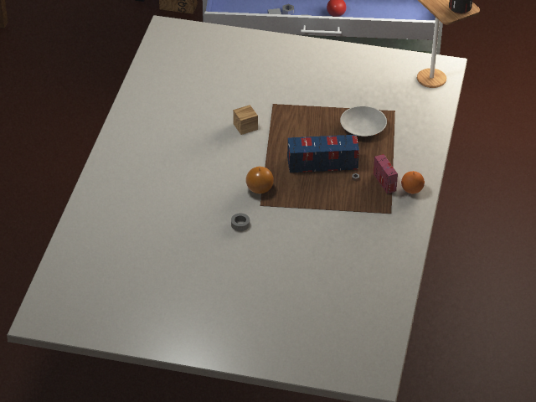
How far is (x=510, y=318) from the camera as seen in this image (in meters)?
4.915

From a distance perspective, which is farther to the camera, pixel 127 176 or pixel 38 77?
pixel 38 77

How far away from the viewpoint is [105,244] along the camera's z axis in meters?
4.284

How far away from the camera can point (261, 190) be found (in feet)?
14.420

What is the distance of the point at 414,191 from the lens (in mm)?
4408

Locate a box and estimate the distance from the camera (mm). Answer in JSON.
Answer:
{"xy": [322, 153], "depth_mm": 4456}

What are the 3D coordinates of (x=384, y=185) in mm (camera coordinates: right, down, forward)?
(329, -44, 4432)

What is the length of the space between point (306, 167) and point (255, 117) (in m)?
0.236

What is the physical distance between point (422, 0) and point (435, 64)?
0.851 feet

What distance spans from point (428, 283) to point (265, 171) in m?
0.883

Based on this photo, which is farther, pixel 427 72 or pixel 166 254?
pixel 427 72

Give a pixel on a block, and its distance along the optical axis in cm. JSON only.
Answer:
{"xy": [245, 120], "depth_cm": 458.7}

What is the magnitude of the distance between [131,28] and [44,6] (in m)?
0.371

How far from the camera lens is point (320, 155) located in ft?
14.630

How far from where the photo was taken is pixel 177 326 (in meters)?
4.067

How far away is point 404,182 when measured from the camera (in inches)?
173.58

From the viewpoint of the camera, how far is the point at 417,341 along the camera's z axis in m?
4.844

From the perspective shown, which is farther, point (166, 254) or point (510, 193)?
point (510, 193)

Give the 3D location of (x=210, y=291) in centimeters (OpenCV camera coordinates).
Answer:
(-15.1, 24.0, 415.6)
